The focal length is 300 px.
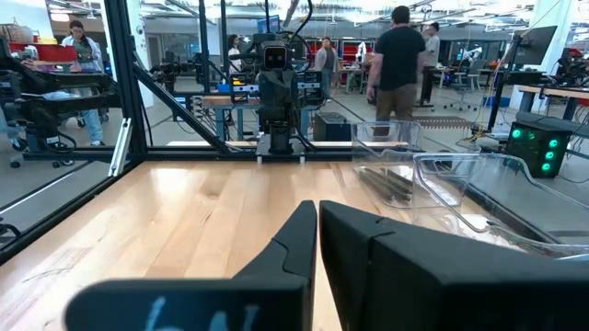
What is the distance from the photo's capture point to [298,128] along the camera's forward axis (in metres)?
0.767

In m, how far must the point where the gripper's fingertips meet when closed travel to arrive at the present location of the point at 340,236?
0.023

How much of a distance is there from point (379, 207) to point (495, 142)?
2800mm

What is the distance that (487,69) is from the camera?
11.479 feet

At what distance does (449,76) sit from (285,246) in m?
4.359

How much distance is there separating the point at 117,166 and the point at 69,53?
9.457 feet

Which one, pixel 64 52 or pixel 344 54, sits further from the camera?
pixel 344 54

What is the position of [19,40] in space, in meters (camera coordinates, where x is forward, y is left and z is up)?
(2.832, 2.631, 1.180)

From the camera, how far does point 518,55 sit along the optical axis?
7.343 ft

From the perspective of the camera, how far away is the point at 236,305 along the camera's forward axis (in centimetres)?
3.4

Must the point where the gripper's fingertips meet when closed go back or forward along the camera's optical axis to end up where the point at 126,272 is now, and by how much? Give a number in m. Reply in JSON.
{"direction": "forward", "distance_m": 0.251}

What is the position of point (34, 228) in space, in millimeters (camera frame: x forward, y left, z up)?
(447, 394, -97)

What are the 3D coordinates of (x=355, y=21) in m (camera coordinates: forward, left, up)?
(3.730, -0.756, 1.791)

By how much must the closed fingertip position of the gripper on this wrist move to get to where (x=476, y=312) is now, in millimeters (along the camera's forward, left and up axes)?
(-74, -11, 1)

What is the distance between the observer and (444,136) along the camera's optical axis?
294.0cm

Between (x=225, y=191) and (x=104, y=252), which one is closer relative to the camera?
(x=104, y=252)

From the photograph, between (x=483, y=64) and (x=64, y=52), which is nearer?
(x=64, y=52)

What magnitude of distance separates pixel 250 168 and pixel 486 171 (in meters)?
0.484

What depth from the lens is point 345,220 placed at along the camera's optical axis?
0.086 metres

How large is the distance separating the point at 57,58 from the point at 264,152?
3.014 m

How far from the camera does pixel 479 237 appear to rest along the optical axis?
440 millimetres

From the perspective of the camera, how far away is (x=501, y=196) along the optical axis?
534 mm

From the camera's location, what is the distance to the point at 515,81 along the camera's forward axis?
224.2 cm

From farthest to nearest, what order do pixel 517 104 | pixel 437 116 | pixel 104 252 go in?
pixel 437 116 > pixel 517 104 > pixel 104 252

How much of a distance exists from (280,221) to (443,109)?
3.576 metres

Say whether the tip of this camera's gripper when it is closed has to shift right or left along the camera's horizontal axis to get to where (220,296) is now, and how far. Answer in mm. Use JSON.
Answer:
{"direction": "left", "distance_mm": 19}

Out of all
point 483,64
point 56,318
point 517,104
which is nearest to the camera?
point 56,318
